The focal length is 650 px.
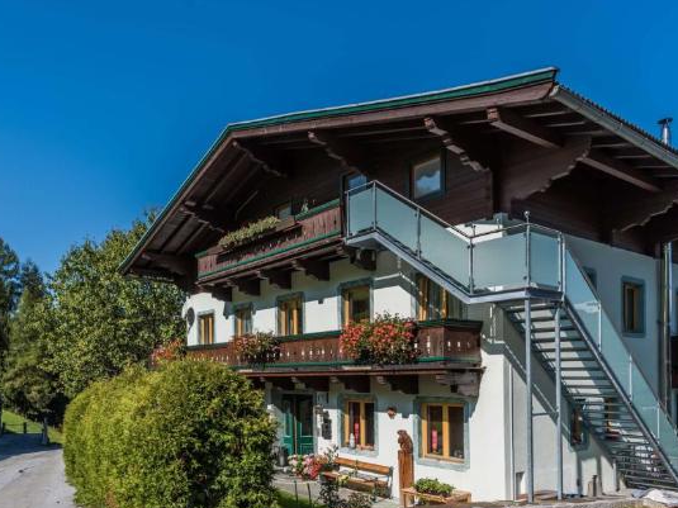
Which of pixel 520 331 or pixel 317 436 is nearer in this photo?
pixel 520 331

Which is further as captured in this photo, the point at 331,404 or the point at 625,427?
the point at 331,404

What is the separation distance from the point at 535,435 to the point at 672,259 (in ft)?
28.0

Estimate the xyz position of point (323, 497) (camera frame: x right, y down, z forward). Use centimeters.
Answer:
(-35, 531, 1392)

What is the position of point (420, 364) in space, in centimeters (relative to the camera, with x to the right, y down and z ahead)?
(188, 265, 1562)

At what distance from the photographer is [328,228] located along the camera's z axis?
60.7 feet

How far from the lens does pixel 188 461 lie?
10.6m

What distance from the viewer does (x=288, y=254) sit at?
1993 centimetres

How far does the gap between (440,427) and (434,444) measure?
1.62 ft

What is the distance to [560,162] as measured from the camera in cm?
1514

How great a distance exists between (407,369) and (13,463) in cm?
2342

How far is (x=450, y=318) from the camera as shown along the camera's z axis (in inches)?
636

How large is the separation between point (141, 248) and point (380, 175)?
13830mm

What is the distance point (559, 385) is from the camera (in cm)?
1403

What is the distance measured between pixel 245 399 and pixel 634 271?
12789 mm

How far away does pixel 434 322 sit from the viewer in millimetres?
15497

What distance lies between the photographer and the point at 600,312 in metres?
14.8

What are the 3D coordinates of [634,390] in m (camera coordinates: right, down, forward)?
(6.40, 3.04, 14.90)

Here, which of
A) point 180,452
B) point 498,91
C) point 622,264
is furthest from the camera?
point 622,264

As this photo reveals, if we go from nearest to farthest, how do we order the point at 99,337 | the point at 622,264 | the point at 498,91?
the point at 498,91 < the point at 622,264 < the point at 99,337

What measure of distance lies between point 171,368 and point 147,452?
1.53 m

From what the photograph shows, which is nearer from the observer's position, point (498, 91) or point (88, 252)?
point (498, 91)

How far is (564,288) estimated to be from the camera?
47.6ft
